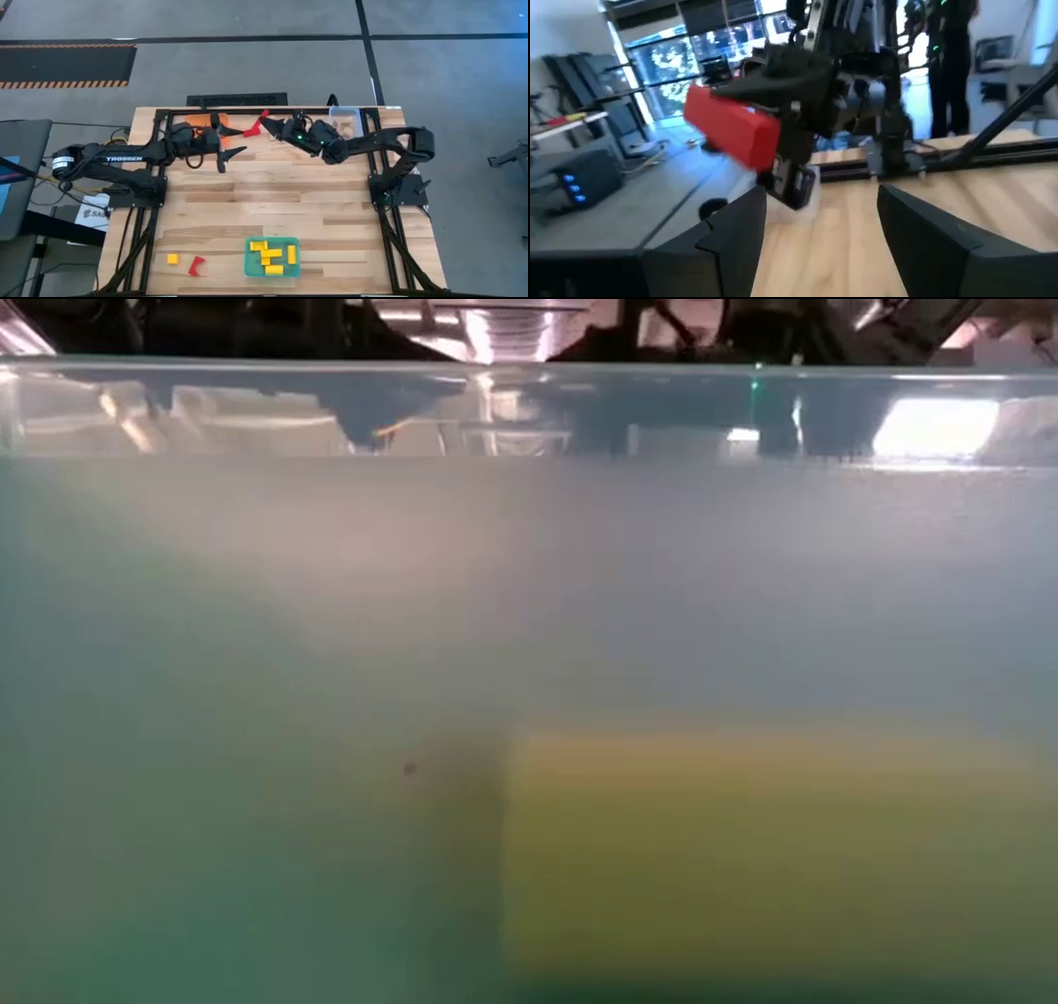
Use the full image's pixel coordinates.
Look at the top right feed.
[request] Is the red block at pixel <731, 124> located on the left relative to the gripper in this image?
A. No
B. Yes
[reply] B. Yes
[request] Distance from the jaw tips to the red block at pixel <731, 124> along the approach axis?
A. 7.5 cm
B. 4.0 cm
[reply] B. 4.0 cm
